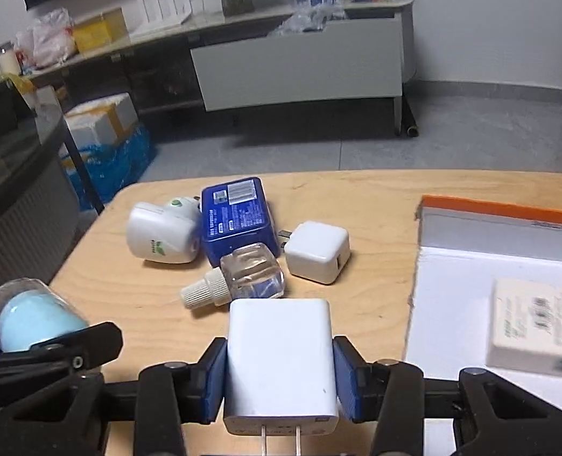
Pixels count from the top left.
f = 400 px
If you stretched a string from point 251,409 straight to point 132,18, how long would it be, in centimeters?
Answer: Roughly 169.5 centimeters
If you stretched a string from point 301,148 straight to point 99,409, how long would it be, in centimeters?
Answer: Roughly 123.6 centimeters
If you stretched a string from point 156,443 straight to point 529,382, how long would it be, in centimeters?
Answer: Roughly 22.8 centimeters
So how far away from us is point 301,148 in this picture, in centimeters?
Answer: Roughly 127.3 centimeters
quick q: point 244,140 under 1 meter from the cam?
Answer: No
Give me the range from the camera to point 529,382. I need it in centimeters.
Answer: Roughly 19.8 centimeters
